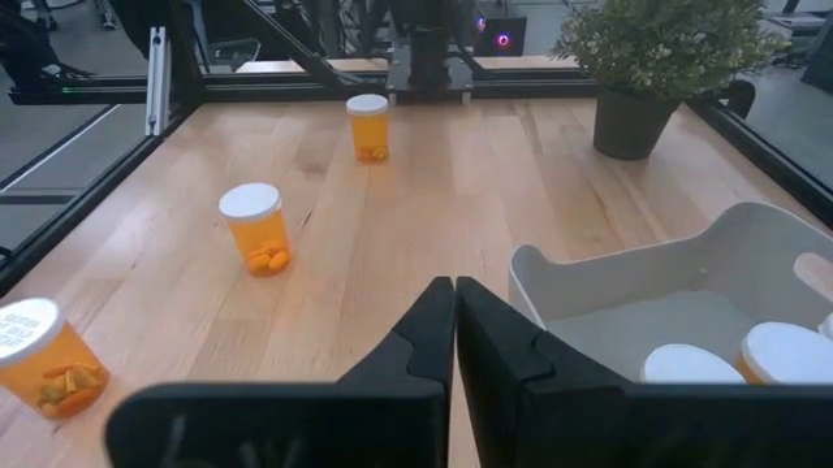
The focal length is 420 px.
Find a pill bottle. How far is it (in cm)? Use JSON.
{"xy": [250, 202], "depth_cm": 32.4}
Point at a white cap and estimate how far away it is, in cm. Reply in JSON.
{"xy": [678, 363], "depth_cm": 20.1}
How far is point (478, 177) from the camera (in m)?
0.46
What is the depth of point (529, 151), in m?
0.50
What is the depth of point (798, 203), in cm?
40.4
